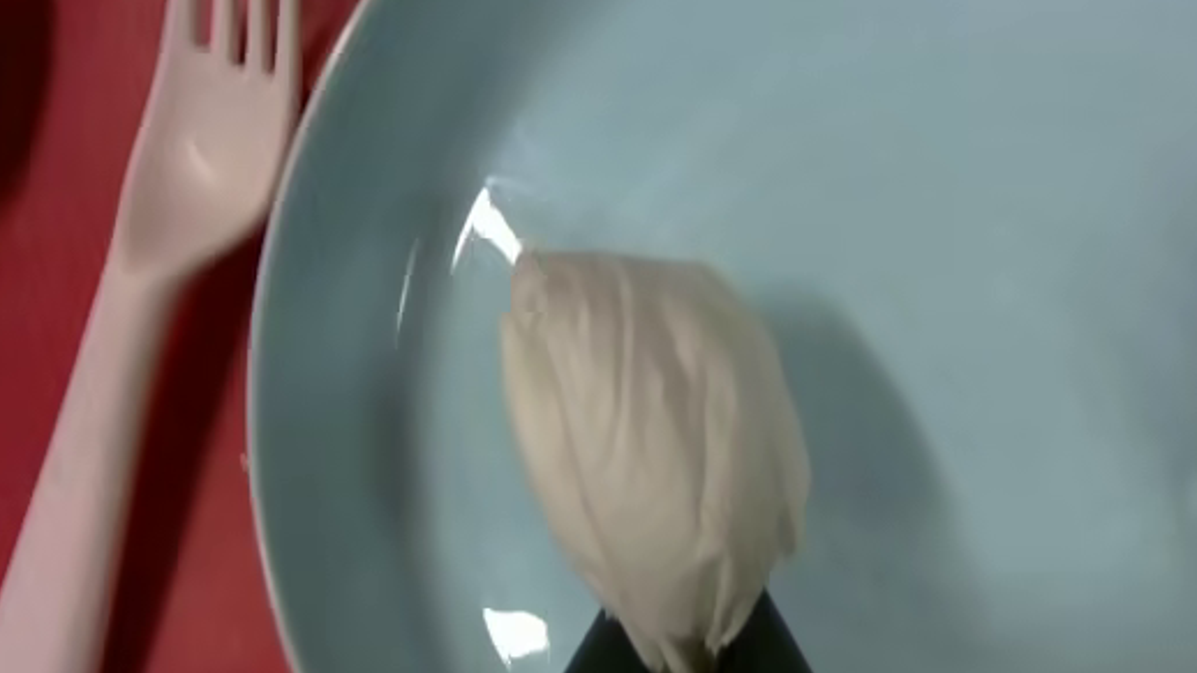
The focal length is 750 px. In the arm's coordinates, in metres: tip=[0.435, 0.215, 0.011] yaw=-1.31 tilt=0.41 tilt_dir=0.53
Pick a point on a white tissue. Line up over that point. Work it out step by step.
White tissue: pixel (657, 493)
Going straight down, the gripper lands at: (700, 549)
Offset right in the picture ≈ -0.001 m
Offset up in the picture ≈ 0.019 m
Picture right, in the arm's axes = (cos(yaw), sin(yaw)) = (cos(-1.31), sin(-1.31)) = (0.258, -0.966)
Picture up, in the arm's axes = (-sin(yaw), cos(yaw)) = (0.966, 0.258)
Move = offset right × picture right + offset up × picture up = -0.001 × (0.258, -0.966) + 0.019 × (0.966, 0.258) = (0.018, 0.006) m
Goal = tip + move = (0.435, 0.215) + (0.018, 0.006) = (0.453, 0.221) m
Length of the move = √(0.018² + 0.006²) = 0.019 m
Lined up before the move (within 0.02 m)? 0.019 < 0.02, so yes
